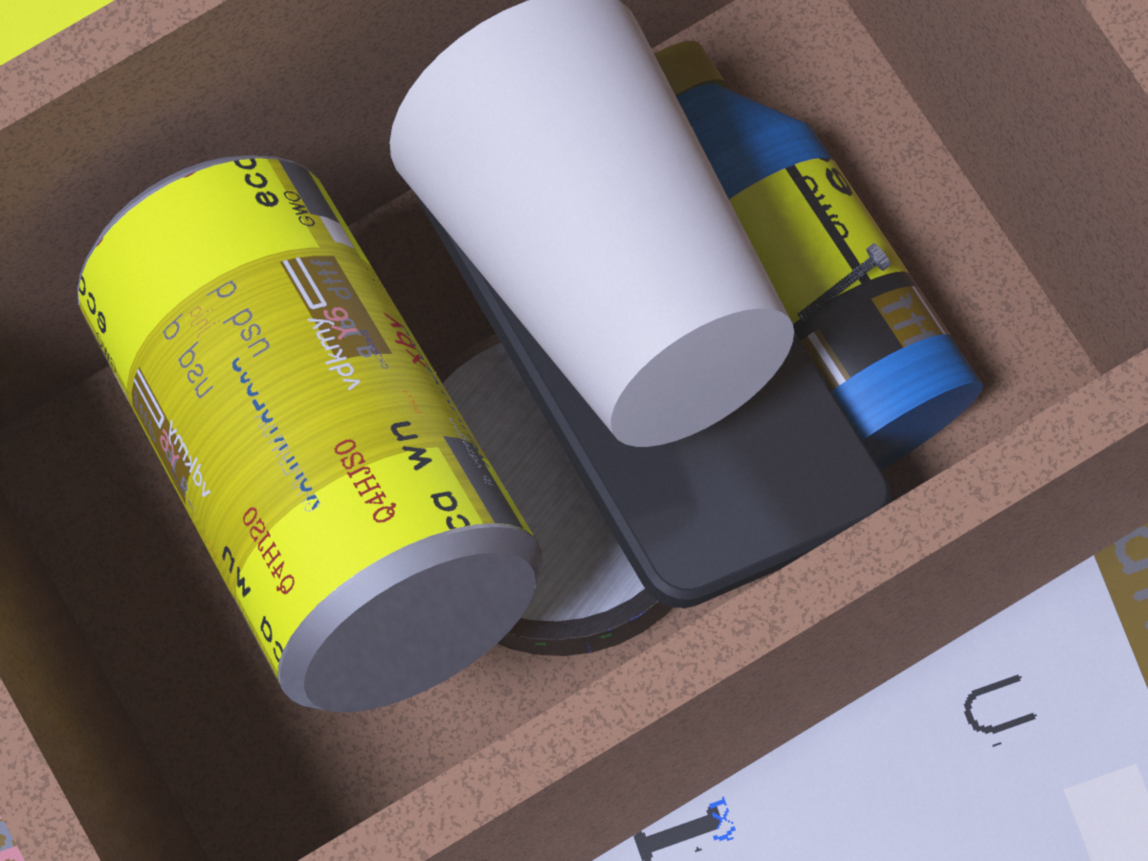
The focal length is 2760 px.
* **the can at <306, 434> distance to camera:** 60.8 cm
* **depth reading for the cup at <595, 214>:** 61.8 cm
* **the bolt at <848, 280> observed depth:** 70.1 cm
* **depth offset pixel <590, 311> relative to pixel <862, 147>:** -15.5 cm
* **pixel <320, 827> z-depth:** 73.3 cm
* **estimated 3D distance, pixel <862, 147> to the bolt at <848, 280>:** 8.1 cm
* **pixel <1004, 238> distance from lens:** 76.2 cm
